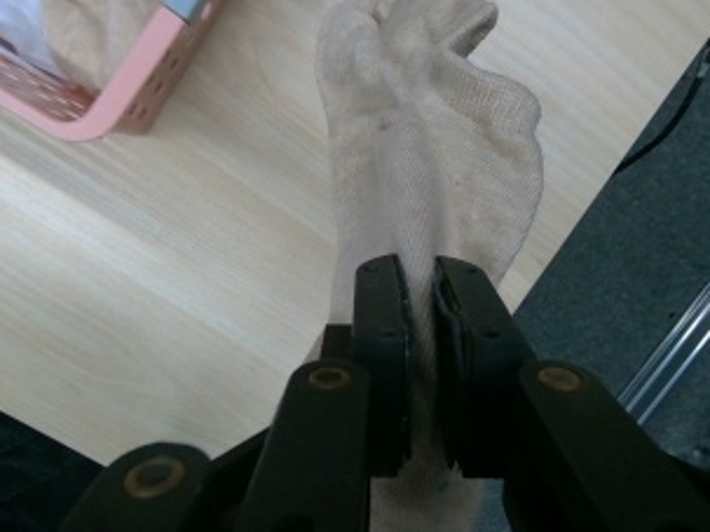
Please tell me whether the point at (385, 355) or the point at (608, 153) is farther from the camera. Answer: The point at (608, 153)
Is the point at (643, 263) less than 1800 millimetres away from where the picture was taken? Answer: Yes
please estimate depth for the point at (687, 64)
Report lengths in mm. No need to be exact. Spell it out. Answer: Two hundred ninety-nine millimetres
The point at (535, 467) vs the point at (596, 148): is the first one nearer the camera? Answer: Yes
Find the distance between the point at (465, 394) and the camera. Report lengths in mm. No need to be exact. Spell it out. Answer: Seventy-seven millimetres
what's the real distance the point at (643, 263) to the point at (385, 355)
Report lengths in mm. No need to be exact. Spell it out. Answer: One thousand ninety-eight millimetres
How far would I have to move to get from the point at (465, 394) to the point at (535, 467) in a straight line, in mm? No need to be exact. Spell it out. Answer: Fifteen millimetres
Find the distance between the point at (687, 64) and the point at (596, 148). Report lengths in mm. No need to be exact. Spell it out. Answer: Seventy-five millimetres
